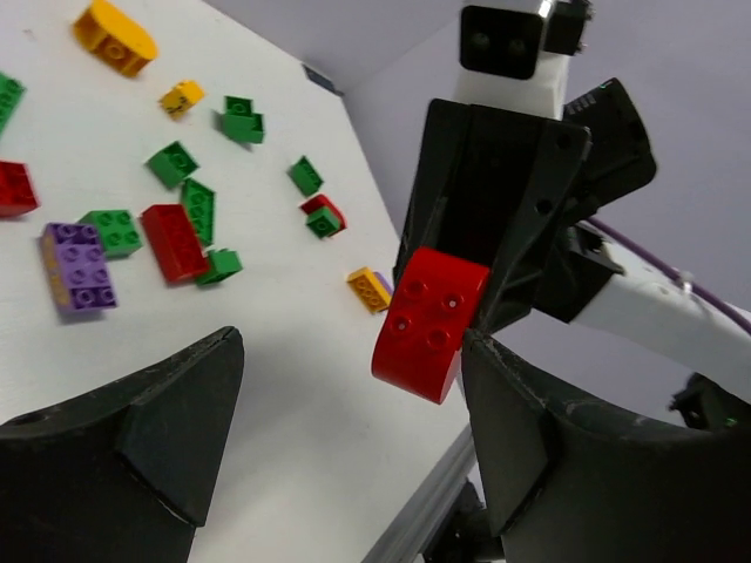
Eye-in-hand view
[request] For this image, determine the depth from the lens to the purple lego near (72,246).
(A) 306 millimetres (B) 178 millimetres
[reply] A
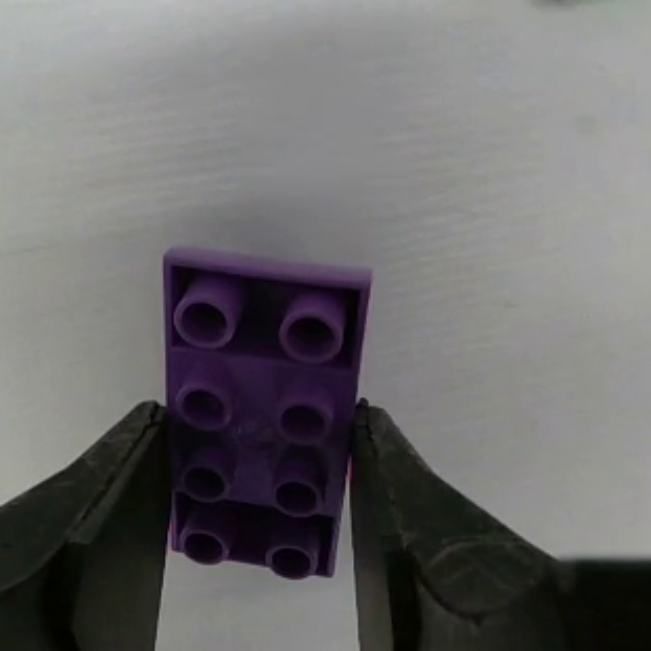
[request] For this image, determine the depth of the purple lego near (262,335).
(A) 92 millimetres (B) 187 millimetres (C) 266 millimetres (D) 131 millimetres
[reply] D
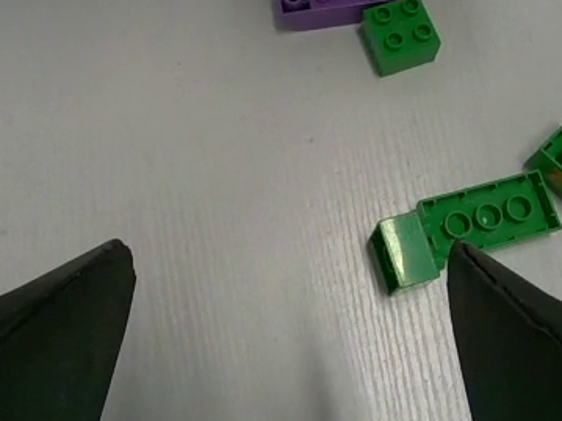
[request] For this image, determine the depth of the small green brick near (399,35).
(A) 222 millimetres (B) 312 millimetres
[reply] B
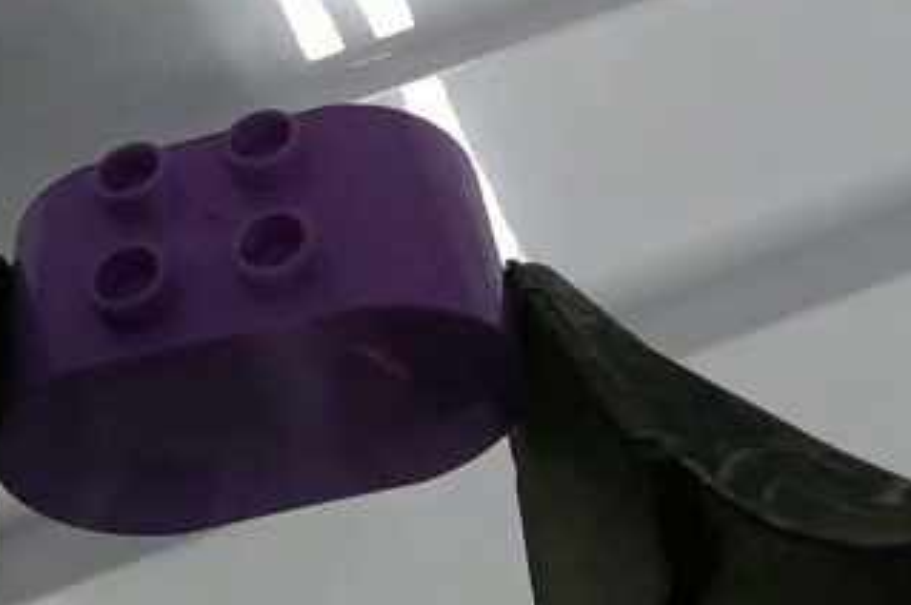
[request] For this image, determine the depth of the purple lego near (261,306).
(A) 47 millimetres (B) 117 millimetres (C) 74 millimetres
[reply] B
